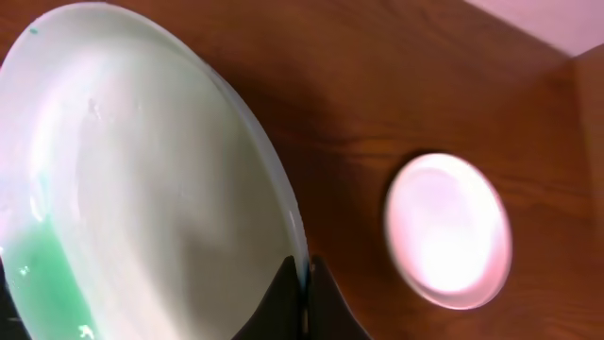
Question: At what distance from the camera does point (225,239) appear?
(1) 5.0 inches
(2) 9.2 inches
(3) 2.8 inches
Answer: (1) 5.0 inches

Question: Measure how much further back point (545,182) is relative to point (236,56).
(1) 6.0 inches
(2) 3.2 inches
Answer: (1) 6.0 inches

Question: i need the depth for point (348,19)
(1) 10.2 inches
(2) 16.9 inches
Answer: (2) 16.9 inches

Question: What's the range from the camera to point (234,68)?
(1) 13.7 inches
(2) 20.5 inches
Answer: (1) 13.7 inches

Question: What's the z-distance of point (43,127) from the camera?
(1) 2.8 inches
(2) 5.9 inches
Answer: (2) 5.9 inches

Question: Estimate depth: point (142,155).
(1) 11.6 inches
(2) 5.5 inches
Answer: (2) 5.5 inches

